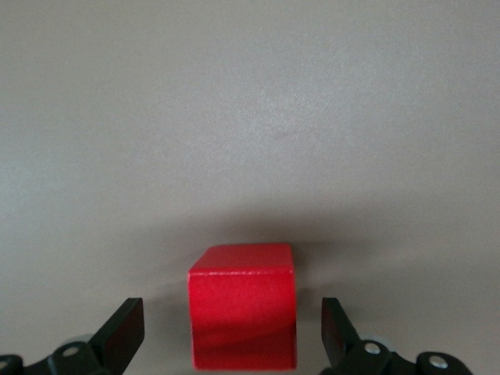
lateral gap from the jaws to the red block seen at 243,316 (inches; use signs: + is right) = 0.3
camera-to-red block seen at 243,316 distance (inches) = 4.9
